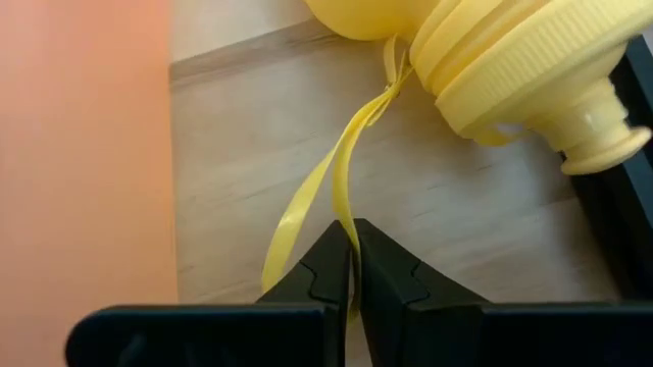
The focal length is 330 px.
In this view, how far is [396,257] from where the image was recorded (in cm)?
7.6

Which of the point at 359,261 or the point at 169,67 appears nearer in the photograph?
the point at 359,261

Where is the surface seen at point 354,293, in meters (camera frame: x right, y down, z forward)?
(0.009, 0.032, 0.097)

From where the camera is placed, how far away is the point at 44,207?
0.384ft

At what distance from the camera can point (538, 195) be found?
108 mm

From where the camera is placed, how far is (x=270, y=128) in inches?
4.64

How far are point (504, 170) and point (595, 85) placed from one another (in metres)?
0.044

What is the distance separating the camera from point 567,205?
0.350 ft

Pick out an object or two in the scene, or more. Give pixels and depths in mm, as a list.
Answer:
- yellow bottle (510, 61): 65 mm

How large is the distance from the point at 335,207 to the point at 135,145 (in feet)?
0.249

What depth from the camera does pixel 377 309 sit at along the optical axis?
0.251 ft

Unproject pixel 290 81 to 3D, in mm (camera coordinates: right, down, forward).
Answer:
(-12, -37, 120)

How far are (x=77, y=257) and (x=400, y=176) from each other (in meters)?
0.114

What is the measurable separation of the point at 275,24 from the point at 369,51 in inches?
1.44

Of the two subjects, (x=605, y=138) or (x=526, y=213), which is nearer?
(x=605, y=138)

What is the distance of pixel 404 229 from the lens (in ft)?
0.361

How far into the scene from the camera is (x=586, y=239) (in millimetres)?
105
